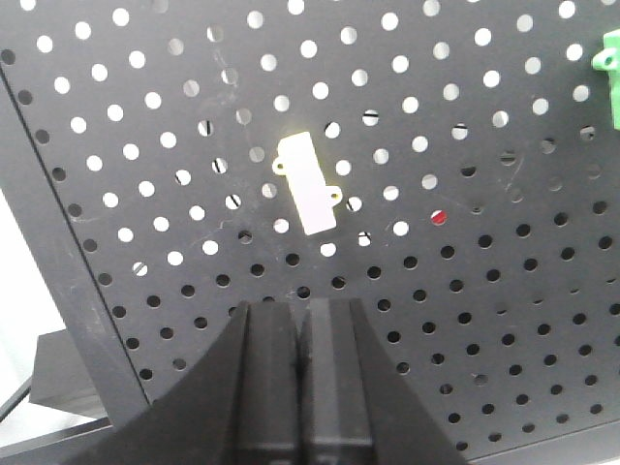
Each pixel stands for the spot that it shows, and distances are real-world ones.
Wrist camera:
For the log: distance between point <115, 51> and point <94, 433>? Use a full sentence.
The distance from point <115, 51> to point <94, 433> is 18.2 cm.

For the log: distance between point <285, 150> and point <310, 253>? Use a full sentence.
The distance from point <285, 150> to point <310, 253> is 4.6 cm.

For the log: distance between point <538, 36> and point <412, 415>? Use a full sentence.
The distance from point <538, 36> to point <412, 415> is 15.9 cm.

Is point <94, 433> nearer to the point the photo was taken from than point <538, 36>? Yes or no?
no

